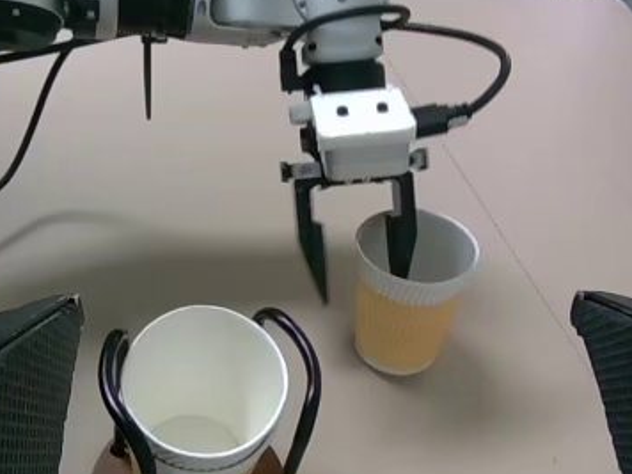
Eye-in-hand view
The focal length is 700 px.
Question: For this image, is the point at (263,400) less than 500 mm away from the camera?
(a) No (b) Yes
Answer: (b) Yes

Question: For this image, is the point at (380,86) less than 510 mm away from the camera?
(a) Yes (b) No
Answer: (a) Yes

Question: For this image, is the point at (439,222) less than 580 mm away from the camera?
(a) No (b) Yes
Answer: (b) Yes

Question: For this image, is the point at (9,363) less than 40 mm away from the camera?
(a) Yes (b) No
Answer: (b) No

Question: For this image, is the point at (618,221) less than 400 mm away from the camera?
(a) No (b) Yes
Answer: (a) No

